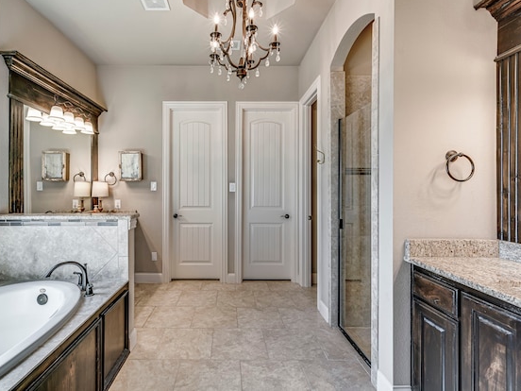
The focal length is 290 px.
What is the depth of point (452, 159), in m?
1.643
